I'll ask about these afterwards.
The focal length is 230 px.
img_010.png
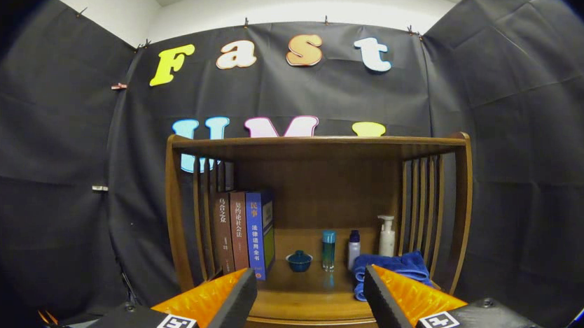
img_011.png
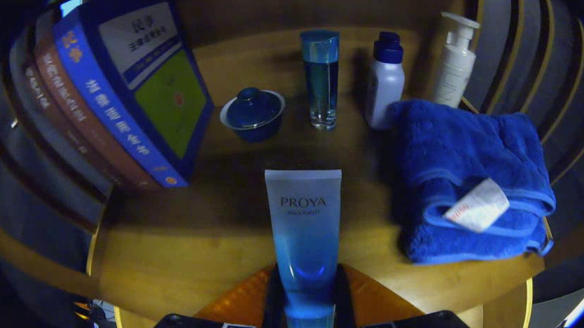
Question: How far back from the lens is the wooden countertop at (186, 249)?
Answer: Roughly 0.199 metres.

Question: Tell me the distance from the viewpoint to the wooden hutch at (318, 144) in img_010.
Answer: The depth is 0.393 metres.

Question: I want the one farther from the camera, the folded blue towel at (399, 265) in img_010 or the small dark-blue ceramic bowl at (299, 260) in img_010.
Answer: I'd go with the small dark-blue ceramic bowl.

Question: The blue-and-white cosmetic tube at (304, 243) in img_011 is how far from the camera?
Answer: About 0.103 metres from the camera.

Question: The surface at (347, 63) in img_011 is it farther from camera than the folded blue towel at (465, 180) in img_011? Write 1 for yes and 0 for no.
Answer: 1

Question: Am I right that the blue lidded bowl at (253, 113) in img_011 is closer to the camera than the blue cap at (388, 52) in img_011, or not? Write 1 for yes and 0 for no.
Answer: 0

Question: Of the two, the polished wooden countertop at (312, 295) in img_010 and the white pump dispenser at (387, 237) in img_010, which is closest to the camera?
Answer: The polished wooden countertop is closer to the camera.

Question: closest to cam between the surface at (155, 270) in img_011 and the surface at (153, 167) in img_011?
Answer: The surface at (155, 270) in img_011, by the look of it.

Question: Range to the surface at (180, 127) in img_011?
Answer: Roughly 0.247 metres.

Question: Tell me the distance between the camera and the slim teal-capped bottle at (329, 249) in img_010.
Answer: About 0.583 metres.

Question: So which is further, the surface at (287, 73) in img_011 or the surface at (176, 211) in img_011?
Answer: The surface at (287, 73) in img_011 is deeper.

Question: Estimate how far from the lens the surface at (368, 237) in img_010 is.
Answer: About 0.661 metres from the camera.

